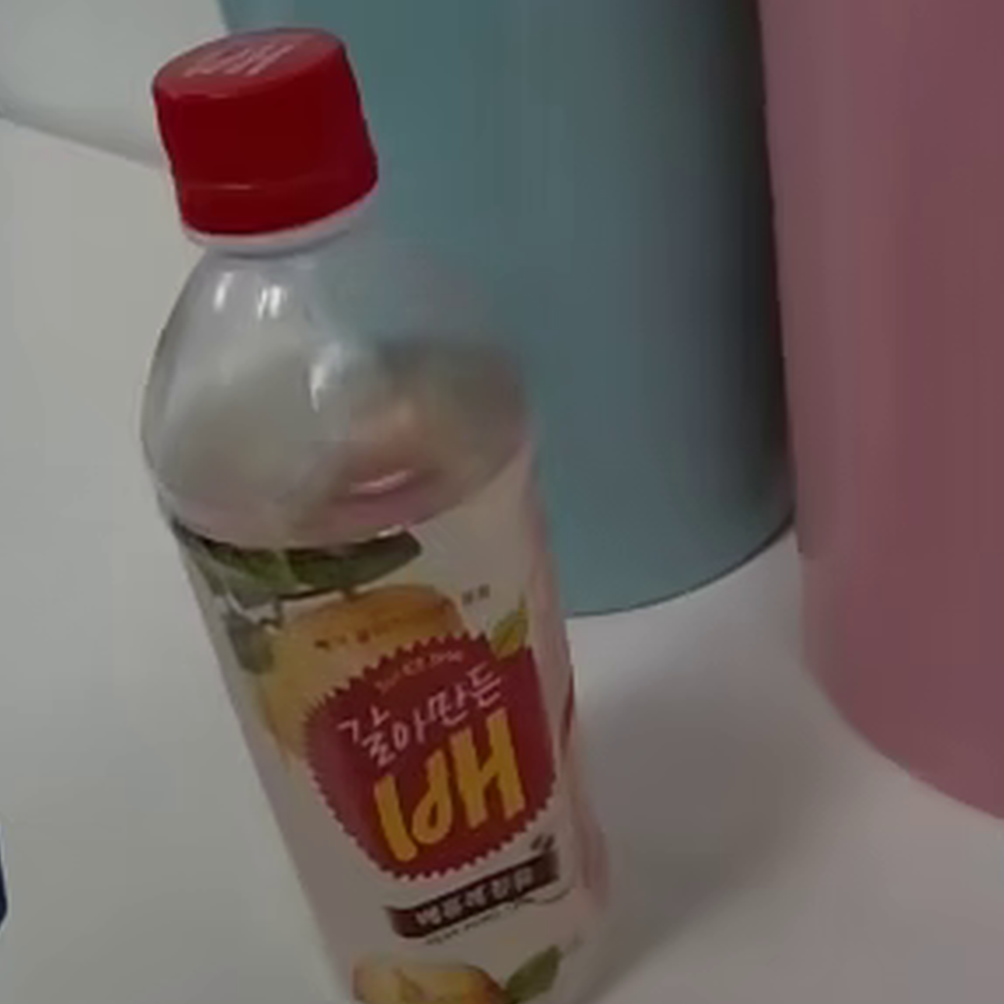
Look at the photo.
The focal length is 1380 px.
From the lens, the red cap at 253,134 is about 19.6cm away.
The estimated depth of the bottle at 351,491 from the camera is 21.4cm.
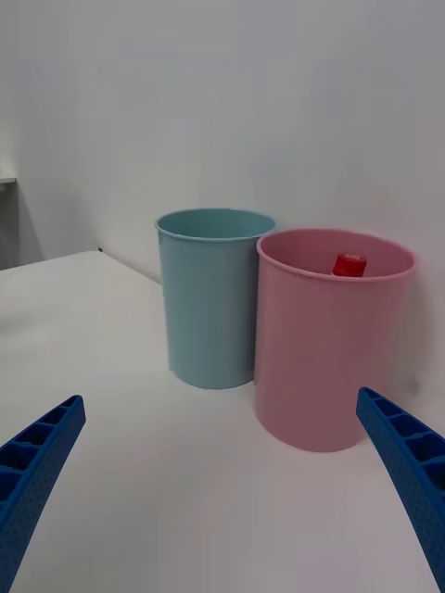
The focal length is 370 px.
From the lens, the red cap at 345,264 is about 40.9cm away.
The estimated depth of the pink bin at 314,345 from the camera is 35.9cm.
